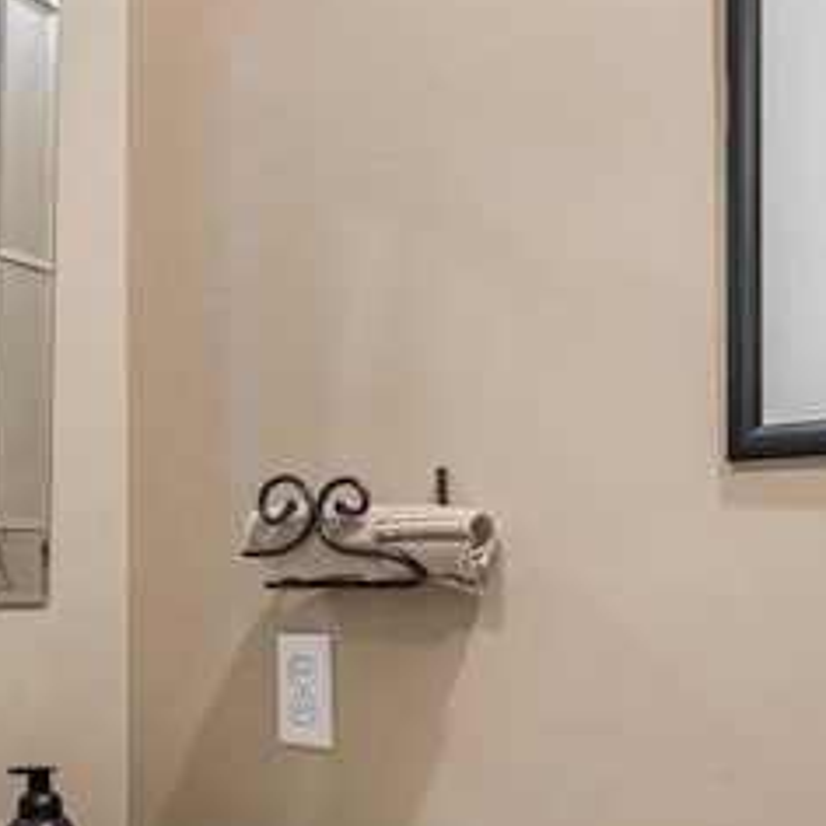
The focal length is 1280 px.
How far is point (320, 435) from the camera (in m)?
1.381
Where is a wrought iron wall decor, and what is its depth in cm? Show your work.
Location: (330, 530)
Edge pixels: (260, 509), (428, 572)
Size in the image = sqrt((428 - 260)**2 + (572 - 509)**2) = 179 px
True size ~ 18.6 cm
Depth = focal length * true size / size in the image = 1280 * 18.6 / 179 = 133.0 cm
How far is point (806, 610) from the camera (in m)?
1.076
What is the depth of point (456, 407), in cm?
127.7
